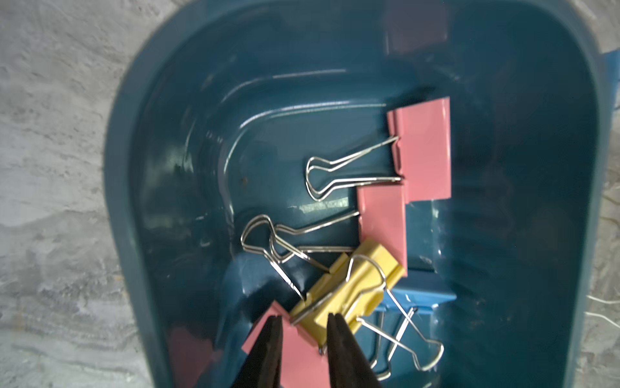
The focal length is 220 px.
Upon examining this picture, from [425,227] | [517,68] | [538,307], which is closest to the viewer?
[517,68]

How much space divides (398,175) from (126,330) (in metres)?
0.169

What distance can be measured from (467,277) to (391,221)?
2.41 inches

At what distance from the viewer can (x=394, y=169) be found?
0.124 m

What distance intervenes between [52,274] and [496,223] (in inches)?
8.78

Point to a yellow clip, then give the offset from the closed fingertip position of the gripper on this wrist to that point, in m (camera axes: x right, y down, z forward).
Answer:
(349, 288), offset (0.023, -0.007, 0.018)

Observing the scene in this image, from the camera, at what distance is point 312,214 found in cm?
12.3

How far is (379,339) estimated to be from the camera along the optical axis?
14.6cm

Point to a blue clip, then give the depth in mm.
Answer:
(418,298), 134 mm

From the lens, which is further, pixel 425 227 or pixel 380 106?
pixel 425 227

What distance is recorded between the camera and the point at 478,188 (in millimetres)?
113

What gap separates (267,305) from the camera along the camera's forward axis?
128 millimetres

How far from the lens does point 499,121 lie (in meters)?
0.092

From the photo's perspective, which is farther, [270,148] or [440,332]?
[440,332]

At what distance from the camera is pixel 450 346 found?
0.146m

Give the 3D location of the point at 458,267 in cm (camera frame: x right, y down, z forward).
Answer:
(9.5, 4.0, 13.4)

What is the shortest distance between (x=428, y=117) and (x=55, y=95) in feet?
0.560

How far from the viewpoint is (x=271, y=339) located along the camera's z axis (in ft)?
0.248

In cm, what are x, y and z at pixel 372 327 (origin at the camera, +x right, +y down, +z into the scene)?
(4.2, 7.5, 13.5)
